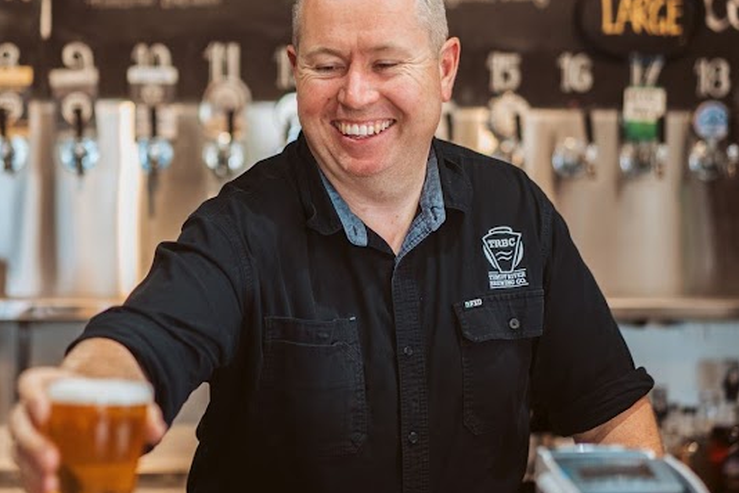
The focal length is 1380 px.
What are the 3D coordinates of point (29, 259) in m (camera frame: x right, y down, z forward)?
(-0.88, 0.03, 3.56)

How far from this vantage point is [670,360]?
382 cm

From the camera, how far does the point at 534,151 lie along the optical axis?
3.68 meters

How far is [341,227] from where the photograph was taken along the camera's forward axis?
6.87ft

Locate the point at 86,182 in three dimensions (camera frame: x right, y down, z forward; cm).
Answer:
(-74, -17, 357)

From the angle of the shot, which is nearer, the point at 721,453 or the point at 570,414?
the point at 570,414

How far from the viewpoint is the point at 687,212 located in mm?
3777

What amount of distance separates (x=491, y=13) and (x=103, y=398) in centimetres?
248

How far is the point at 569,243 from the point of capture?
7.43 feet

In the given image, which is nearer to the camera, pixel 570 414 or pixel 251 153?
pixel 570 414

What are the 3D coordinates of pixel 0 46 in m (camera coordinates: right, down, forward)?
(-0.94, -0.51, 3.47)

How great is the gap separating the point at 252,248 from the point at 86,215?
162cm

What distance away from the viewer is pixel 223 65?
3.53 meters

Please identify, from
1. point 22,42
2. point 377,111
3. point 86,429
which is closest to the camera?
point 86,429

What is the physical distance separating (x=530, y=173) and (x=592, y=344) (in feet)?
5.00

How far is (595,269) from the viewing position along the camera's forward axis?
147 inches

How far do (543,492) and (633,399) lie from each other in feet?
2.26

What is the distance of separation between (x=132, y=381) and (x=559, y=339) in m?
0.96

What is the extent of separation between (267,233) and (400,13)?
1.24 feet

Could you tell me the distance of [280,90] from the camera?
3.54 metres

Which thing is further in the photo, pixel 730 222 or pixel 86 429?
pixel 730 222

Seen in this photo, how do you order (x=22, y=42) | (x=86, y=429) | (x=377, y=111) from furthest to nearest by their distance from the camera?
(x=22, y=42), (x=377, y=111), (x=86, y=429)

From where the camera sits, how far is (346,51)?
200cm
